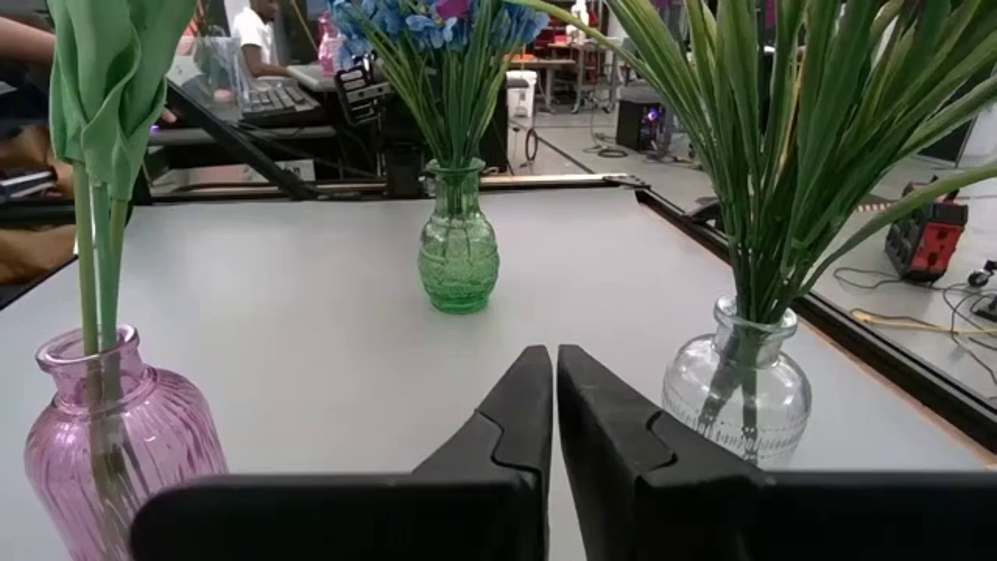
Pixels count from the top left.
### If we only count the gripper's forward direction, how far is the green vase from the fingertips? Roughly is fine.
32 centimeters.

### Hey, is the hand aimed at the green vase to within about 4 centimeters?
No.

